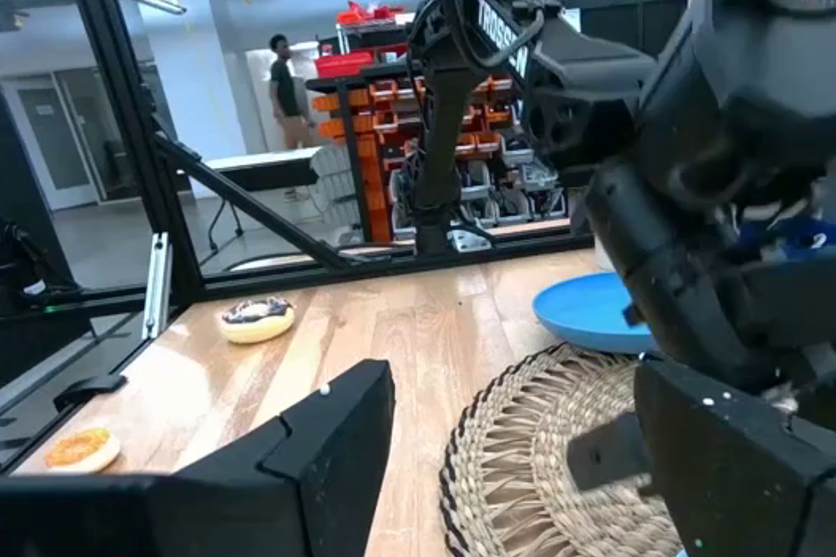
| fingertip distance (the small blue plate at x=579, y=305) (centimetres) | 44.2 |
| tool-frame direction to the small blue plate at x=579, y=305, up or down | down |
